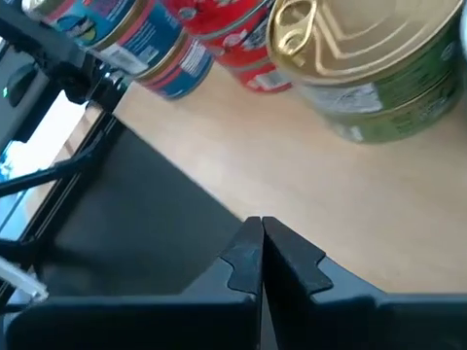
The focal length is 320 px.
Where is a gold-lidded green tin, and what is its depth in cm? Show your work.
Position in the image: (375, 58)
Opposite edges: (270, 56), (456, 56)
Size in pixels = 456 − 270 = 186 px
Physical size ≈ 7.8 cm
Depth = focal length × physical size / size in pixels = 320 × 7.8 / 186 = 13.4 cm
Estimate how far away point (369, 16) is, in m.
0.130
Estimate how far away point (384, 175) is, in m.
0.169
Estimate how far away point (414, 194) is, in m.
0.158
